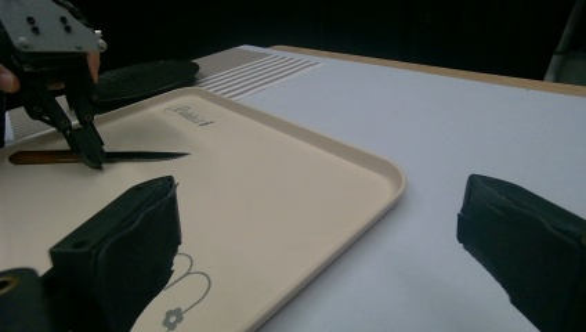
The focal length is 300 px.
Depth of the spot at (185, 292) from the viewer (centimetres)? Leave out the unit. 18
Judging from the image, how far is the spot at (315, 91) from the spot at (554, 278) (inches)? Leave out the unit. 15
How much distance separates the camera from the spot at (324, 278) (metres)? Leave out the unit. 0.18
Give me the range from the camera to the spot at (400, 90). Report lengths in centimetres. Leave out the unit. 41
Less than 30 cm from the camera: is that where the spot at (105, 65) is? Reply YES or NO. NO
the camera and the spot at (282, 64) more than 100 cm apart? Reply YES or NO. NO
